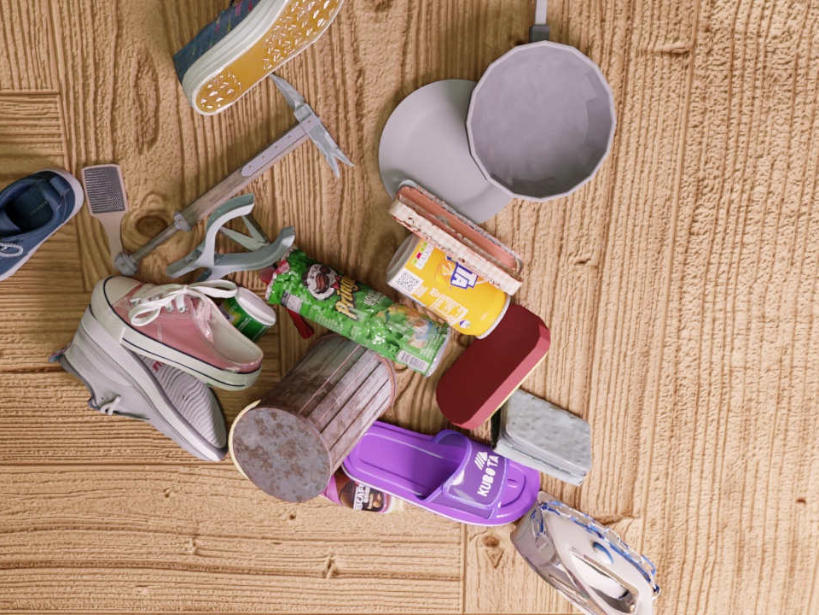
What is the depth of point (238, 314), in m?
0.963
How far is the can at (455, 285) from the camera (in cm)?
96.2
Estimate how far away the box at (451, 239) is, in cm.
93.6
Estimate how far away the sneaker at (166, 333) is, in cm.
92.5
